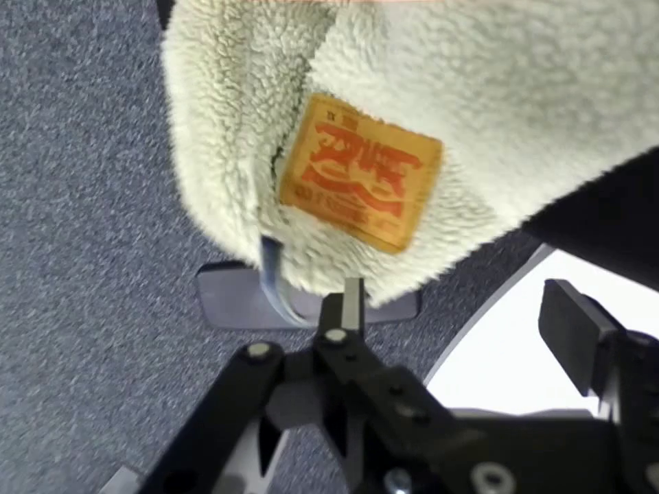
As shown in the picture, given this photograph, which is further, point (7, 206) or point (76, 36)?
point (7, 206)

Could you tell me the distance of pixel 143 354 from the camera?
1498mm

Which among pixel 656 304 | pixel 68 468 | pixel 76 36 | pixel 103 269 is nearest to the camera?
pixel 656 304

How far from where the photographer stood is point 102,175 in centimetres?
133.3

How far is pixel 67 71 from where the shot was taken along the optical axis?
49.58 inches

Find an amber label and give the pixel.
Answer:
(361, 172)

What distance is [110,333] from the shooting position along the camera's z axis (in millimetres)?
1502

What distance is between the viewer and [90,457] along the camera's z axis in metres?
1.70

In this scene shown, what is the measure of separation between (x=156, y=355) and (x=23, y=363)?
0.51 meters

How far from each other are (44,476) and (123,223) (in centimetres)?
109.7

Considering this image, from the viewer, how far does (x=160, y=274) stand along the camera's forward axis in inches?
54.67

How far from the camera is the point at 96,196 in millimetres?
1359

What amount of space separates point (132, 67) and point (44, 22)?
25.0 centimetres

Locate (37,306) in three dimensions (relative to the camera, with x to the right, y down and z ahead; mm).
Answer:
(-910, 186, 1538)

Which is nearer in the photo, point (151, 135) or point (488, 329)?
point (488, 329)

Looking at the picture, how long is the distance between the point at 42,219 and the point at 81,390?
58.0 centimetres

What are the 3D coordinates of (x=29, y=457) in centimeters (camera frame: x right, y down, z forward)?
(-107.8, 75.9, 177.6)

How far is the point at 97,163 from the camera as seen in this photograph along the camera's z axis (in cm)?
132.4
